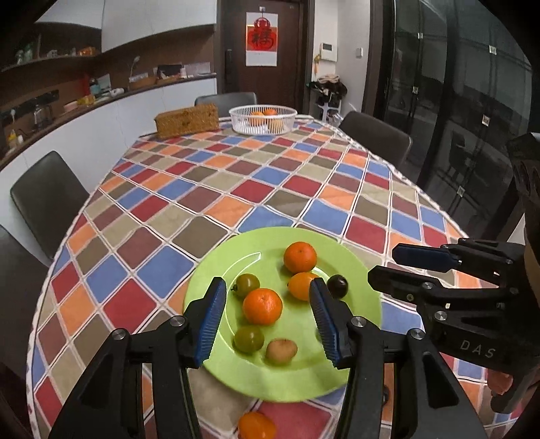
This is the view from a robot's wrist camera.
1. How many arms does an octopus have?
eight
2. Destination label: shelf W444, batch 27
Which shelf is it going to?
W444
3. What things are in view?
plate, fruit, table, baskets, chairs, door
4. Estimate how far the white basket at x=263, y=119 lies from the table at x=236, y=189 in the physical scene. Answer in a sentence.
It's about 0.396m.
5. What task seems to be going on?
moving fruit on or off a plate
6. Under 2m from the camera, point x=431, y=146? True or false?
true
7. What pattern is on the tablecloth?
checkered
